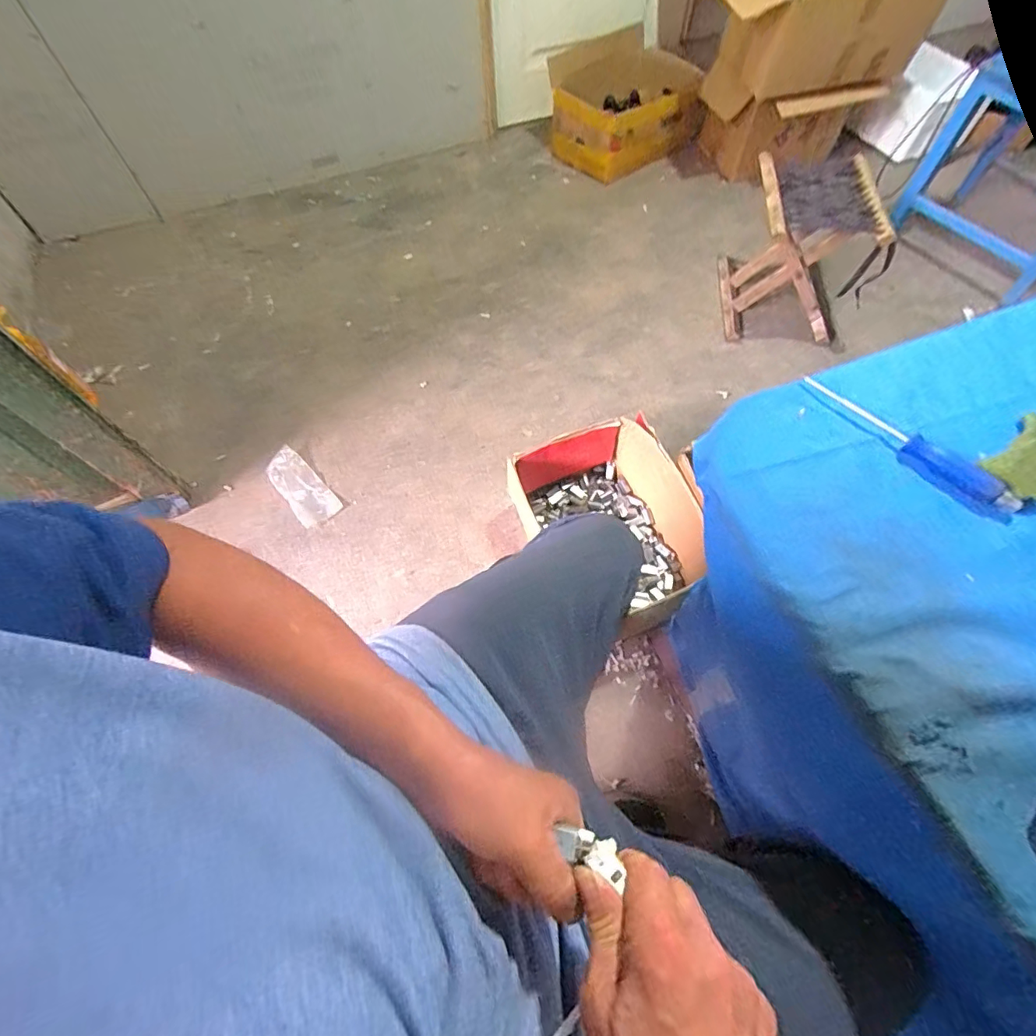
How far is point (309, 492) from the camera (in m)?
1.156
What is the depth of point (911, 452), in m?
0.425
